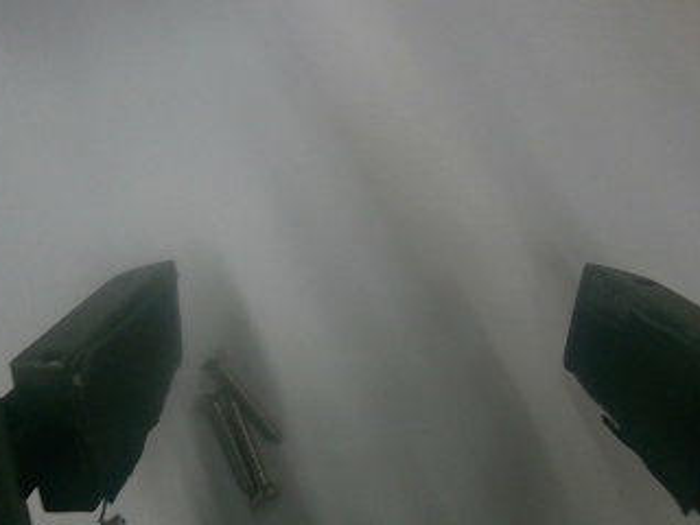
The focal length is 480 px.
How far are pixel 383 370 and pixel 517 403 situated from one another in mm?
33

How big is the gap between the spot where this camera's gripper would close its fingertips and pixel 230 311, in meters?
0.03

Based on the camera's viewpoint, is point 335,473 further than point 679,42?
No

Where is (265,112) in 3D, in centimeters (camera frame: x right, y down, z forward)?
(-2.5, -4.4, 13.7)

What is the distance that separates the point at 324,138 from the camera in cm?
13.6

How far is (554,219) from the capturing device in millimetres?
134

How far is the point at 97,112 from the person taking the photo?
0.433ft

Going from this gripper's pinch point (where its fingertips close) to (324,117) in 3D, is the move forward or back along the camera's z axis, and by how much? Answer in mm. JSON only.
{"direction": "forward", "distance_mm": 26}

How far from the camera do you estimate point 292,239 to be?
0.12 meters

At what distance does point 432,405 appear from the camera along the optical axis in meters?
0.12

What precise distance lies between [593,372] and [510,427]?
0.03 meters

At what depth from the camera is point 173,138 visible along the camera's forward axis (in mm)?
131

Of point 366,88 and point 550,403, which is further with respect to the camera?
point 366,88

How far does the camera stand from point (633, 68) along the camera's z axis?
0.15 metres

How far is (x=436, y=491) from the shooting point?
0.356ft

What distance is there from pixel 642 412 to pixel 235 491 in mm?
81

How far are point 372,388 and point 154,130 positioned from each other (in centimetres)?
9.3

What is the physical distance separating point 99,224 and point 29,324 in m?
0.03

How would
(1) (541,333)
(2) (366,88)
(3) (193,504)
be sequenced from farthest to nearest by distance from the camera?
(2) (366,88) > (1) (541,333) > (3) (193,504)

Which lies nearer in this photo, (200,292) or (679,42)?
(200,292)

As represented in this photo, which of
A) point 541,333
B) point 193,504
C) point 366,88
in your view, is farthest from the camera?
point 366,88

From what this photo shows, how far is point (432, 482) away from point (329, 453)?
0.079 ft

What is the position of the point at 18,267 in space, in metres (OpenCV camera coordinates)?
(-0.084, 0.001, 0.115)

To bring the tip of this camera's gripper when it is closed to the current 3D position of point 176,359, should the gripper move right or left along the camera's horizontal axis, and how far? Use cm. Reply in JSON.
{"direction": "left", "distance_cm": 3.6}

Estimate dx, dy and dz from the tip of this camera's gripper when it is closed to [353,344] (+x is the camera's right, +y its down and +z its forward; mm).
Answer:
(-2, 14, 5)

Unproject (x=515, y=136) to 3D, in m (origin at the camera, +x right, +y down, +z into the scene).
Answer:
(0.048, -0.037, 0.142)

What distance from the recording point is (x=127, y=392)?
0.231ft
